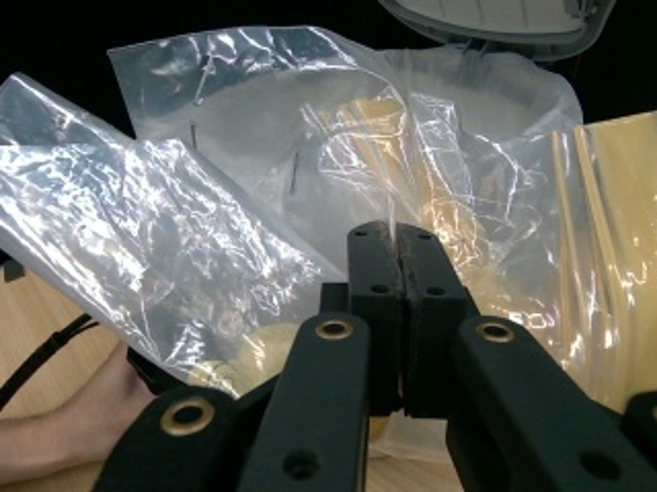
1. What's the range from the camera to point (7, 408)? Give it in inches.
It's about 16.0 inches away.
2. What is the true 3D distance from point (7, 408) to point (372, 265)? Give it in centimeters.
roughly 45.0 centimeters
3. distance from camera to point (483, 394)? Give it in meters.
I'd estimate 0.062 meters.
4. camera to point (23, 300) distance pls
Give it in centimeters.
52.1 centimeters.
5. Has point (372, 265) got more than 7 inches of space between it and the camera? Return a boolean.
false
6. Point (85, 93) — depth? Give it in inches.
About 45.6 inches from the camera.
